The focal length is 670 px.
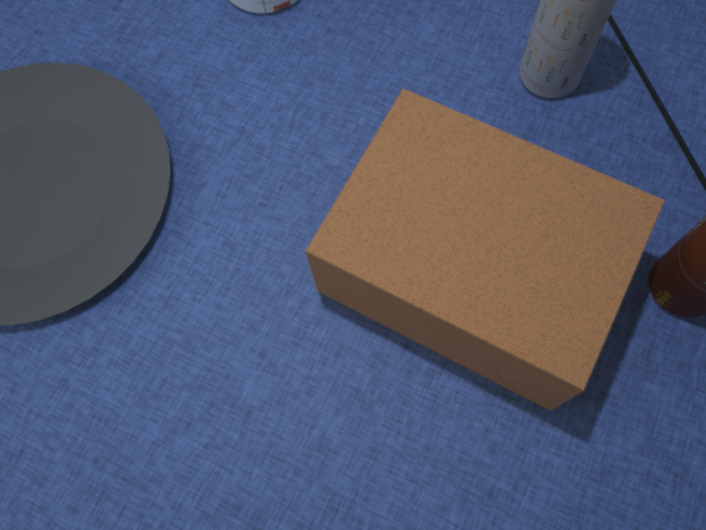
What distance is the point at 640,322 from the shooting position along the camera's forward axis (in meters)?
0.521

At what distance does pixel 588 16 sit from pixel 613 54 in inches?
5.21

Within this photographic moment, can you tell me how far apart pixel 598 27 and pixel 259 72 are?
0.292 m

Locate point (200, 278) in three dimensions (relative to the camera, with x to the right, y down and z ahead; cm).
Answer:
(-12.4, 1.1, 55.0)

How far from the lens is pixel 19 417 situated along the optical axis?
51.8 centimetres

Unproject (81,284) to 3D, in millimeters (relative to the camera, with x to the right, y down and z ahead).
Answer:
(-217, 15, 539)

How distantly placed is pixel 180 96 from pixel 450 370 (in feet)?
1.120

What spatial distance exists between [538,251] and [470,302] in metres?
0.058

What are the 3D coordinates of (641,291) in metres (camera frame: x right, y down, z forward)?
(0.226, 0.021, 0.530)

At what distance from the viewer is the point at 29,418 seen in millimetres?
517

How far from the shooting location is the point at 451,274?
445 millimetres

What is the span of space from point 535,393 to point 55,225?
16.11 inches

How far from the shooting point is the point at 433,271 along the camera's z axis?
446mm

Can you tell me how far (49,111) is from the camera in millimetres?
604

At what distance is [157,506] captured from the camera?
49.1 centimetres

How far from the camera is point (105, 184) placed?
579 millimetres

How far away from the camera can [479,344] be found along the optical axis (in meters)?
0.442
